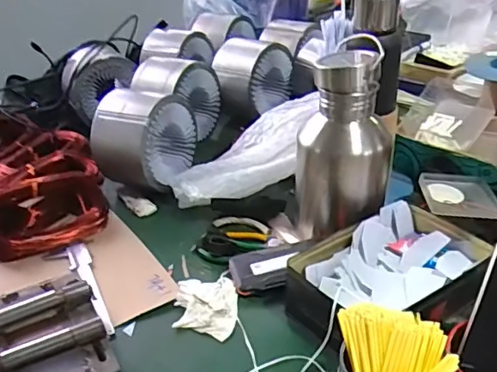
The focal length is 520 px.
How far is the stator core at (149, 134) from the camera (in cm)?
87.3
